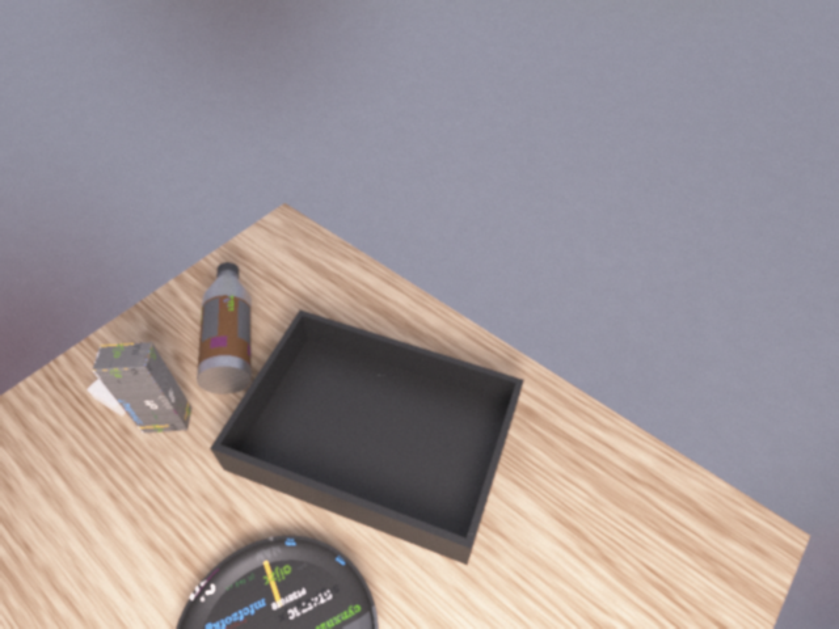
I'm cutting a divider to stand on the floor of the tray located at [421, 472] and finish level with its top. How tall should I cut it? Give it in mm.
49

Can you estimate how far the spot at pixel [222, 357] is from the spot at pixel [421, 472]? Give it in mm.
269

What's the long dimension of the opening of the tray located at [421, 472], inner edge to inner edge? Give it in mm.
277

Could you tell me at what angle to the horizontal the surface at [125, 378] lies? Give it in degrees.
90

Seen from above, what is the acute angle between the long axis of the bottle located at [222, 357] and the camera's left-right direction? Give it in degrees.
80

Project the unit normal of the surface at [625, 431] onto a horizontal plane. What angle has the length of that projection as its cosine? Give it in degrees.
90

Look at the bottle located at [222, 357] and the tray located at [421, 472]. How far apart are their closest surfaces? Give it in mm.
20

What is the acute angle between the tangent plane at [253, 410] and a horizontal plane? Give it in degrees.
89

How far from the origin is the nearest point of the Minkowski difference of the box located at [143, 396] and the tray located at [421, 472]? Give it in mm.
67

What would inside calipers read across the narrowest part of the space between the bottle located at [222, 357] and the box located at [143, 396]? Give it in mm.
19

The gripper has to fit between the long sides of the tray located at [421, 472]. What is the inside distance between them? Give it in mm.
188

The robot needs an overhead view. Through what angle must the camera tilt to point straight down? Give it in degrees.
38

